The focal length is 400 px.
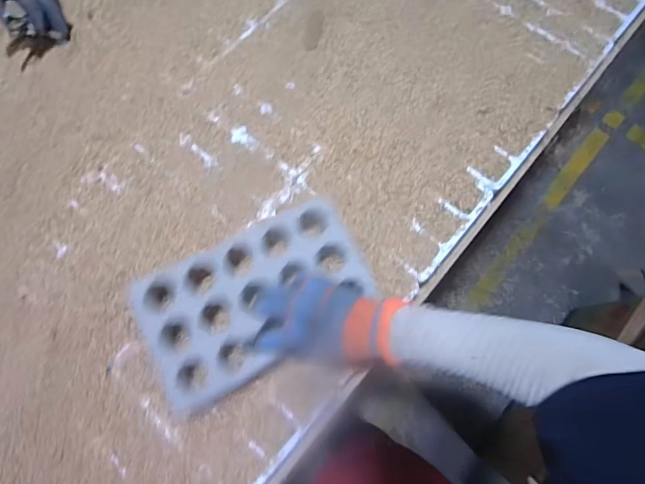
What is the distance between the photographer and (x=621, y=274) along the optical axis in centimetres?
146.7

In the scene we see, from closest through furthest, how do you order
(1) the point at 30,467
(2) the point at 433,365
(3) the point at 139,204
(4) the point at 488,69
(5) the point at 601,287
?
(2) the point at 433,365 < (1) the point at 30,467 < (3) the point at 139,204 < (4) the point at 488,69 < (5) the point at 601,287

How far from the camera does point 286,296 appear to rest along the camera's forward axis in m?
0.500

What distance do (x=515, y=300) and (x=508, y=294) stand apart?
0.102 feet

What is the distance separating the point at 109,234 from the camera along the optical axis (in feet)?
1.853

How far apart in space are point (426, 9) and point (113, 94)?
1.807ft

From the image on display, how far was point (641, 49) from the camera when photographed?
1610 millimetres

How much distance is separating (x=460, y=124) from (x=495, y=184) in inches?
4.22

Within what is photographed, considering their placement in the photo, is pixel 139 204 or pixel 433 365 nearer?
pixel 433 365

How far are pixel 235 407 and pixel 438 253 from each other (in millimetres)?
349

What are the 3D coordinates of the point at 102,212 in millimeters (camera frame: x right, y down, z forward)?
(-328, -44, 579)

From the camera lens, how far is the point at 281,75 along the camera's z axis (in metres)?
0.665

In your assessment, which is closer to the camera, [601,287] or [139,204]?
[139,204]

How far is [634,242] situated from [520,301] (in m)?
0.473

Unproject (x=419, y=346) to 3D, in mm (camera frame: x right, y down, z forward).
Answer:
(95, 103, 401)

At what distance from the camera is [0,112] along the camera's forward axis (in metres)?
0.614

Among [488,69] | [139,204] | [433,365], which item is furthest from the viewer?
[488,69]

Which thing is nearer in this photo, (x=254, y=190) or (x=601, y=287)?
(x=254, y=190)

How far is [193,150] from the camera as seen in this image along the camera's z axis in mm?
619

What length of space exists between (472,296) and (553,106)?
873 mm

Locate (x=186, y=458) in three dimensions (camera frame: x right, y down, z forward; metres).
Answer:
(-0.169, 0.267, 0.486)

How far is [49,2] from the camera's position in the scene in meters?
0.623

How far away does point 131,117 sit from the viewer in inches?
24.68
